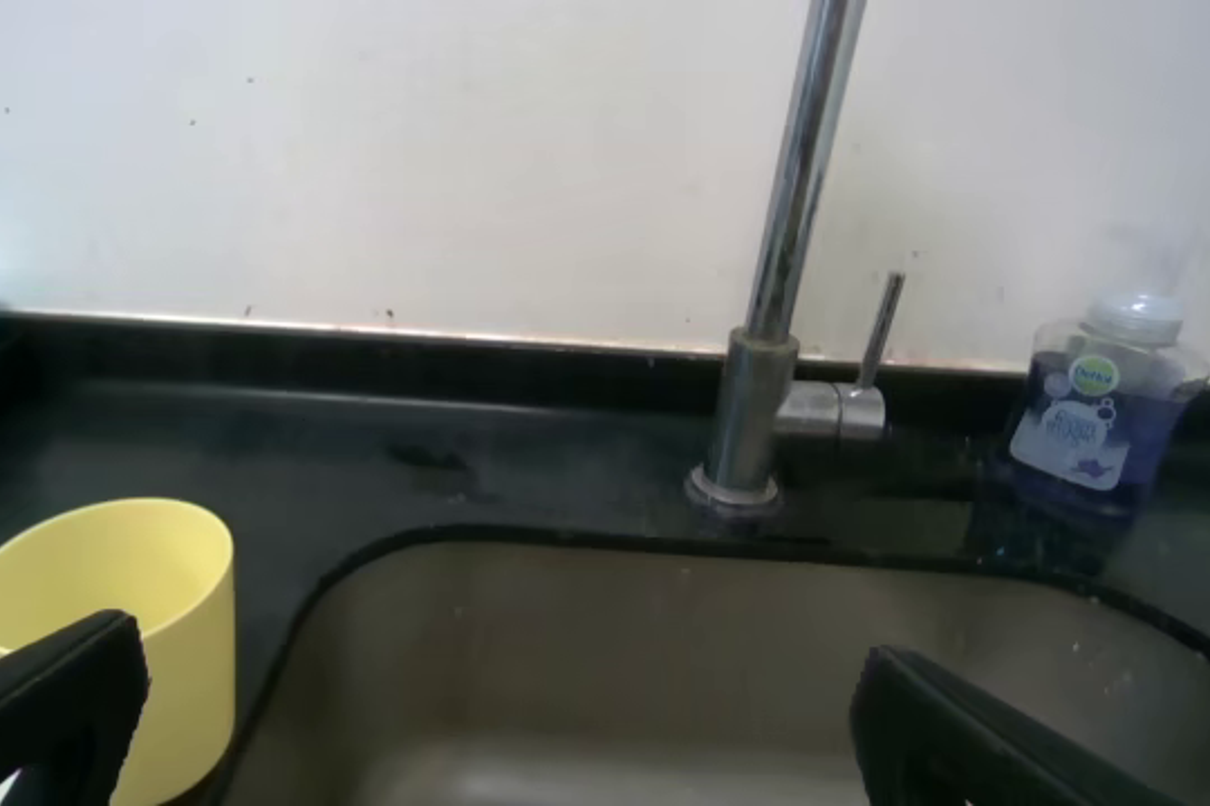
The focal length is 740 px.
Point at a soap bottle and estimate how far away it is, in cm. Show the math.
Pixel: (1117, 379)
Opposite edges: (1078, 514), (1139, 294)
Size in the image = sqrt((1139 - 1078)**2 + (514 - 294)**2) = 228 px
True size ~ 13.1 cm
Distance from the camera = focal length * true size / size in the image = 740 * 13.1 / 228 = 42.5 cm
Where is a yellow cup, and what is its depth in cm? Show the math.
Pixel: (131, 556)
Opposite edges: (43, 523), (230, 732)
Size in the image = sqrt((230 - 43)**2 + (732 - 523)**2) = 280 px
True size ~ 9.7 cm
Distance from the camera = focal length * true size / size in the image = 740 * 9.7 / 280 = 25.6 cm
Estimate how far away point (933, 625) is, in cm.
40.3
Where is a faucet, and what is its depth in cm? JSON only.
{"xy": [767, 404], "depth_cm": 39.6}
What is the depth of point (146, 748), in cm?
22.4
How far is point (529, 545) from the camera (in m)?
0.395
